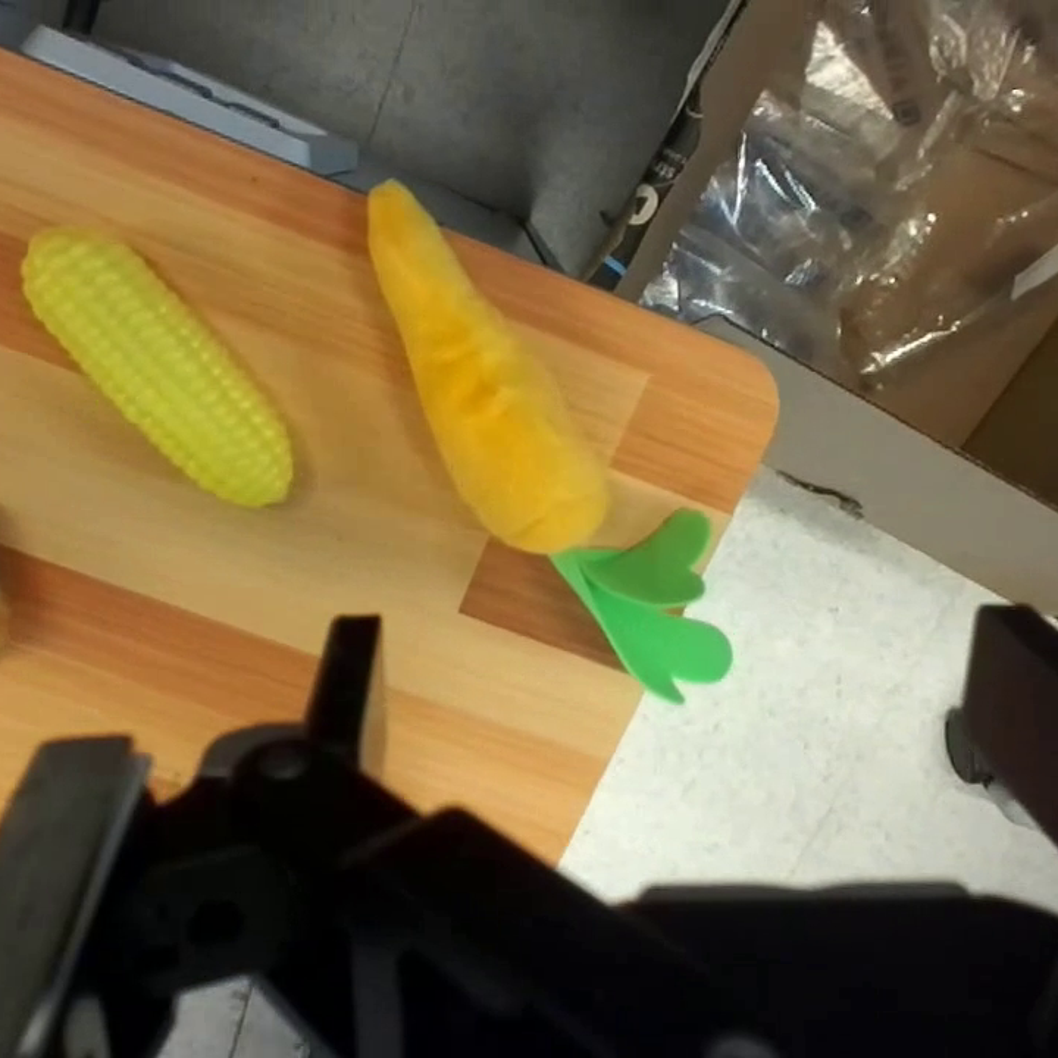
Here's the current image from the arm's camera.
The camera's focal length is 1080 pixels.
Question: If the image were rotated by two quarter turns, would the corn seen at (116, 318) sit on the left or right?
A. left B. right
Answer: B

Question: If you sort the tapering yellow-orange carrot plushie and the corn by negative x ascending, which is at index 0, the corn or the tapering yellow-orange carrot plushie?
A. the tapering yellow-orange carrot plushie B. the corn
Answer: A

